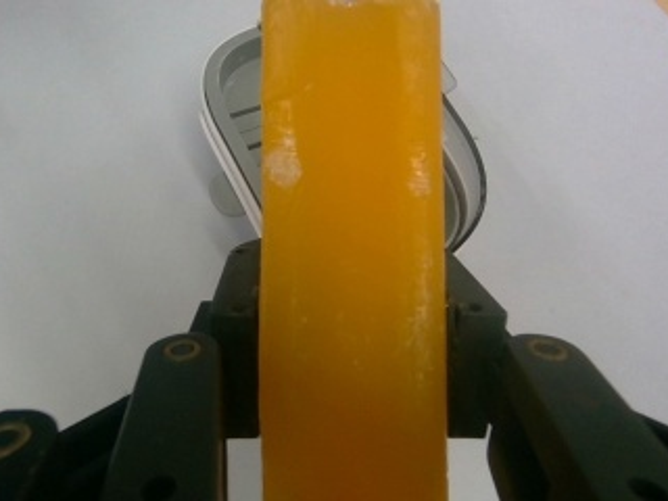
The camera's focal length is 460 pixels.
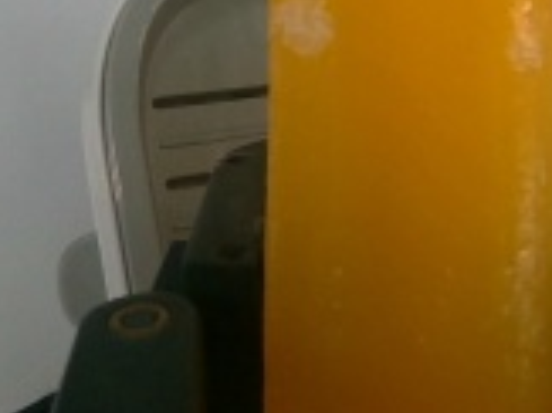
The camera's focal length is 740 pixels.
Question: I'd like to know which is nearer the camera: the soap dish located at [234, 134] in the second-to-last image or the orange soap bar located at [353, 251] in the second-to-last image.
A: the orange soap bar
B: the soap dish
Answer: A

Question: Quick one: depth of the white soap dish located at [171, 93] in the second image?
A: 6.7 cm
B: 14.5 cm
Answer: B

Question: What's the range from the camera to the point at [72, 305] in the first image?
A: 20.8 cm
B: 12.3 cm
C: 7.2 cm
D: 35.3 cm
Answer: A

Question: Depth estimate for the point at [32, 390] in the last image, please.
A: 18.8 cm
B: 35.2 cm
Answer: A

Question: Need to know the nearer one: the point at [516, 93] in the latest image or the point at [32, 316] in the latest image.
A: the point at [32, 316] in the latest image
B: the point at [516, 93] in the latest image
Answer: B

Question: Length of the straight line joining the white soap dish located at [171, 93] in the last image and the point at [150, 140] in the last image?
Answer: 1.0 cm

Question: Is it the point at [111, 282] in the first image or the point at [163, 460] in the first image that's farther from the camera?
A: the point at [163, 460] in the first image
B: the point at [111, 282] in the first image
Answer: B

